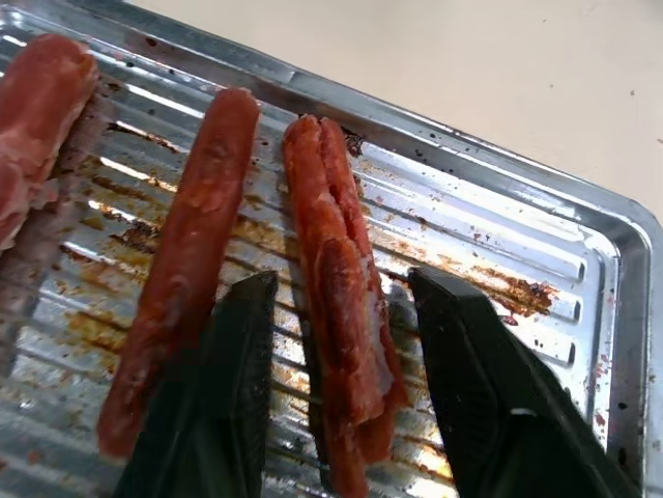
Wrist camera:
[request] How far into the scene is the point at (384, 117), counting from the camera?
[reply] 128 mm
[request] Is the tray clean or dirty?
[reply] The tray is dirty, with brown stains and bits of residue on it.
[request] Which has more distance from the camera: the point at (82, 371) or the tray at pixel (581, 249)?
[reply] the tray at pixel (581, 249)
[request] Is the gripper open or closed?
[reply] The gripper is open.
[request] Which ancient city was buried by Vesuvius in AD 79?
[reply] Pompeii
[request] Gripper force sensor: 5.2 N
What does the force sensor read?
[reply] The gripper force sensor reads 5.2 N.
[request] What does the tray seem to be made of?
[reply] The tray seems to be made of shiny metal.
